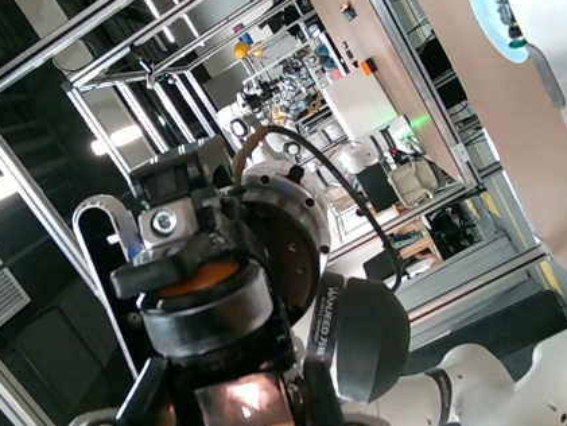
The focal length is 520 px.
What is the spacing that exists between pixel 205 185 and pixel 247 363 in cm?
6.9

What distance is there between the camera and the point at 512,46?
2.726 feet

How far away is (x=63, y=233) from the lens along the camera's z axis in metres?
1.499

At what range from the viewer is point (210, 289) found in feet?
0.455

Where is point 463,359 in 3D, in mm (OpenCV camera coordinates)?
(309, 250, 900)

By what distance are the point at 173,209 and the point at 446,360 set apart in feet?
2.788

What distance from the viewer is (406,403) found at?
0.820m

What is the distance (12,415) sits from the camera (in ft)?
3.427

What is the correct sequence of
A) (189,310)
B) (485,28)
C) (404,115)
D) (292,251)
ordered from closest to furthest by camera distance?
(189,310)
(292,251)
(485,28)
(404,115)

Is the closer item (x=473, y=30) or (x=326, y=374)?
(x=326, y=374)

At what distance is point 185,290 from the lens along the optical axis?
0.470 ft

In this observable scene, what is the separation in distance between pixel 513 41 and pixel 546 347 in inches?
19.26

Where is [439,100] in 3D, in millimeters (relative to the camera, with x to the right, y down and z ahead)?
(649, -468, 2161)

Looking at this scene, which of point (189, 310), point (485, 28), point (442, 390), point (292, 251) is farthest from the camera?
point (485, 28)

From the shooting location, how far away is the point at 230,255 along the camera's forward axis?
15.6 cm

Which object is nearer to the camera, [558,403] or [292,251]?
[292,251]

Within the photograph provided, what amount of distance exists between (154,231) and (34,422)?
3.536 feet

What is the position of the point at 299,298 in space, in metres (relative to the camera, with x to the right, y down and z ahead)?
(0.010, 0.051, 0.316)

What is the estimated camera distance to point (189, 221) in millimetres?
170

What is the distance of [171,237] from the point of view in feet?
0.541

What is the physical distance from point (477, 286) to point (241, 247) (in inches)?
60.18

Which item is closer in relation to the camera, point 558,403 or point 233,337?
point 233,337

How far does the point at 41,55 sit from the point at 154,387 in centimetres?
150.2
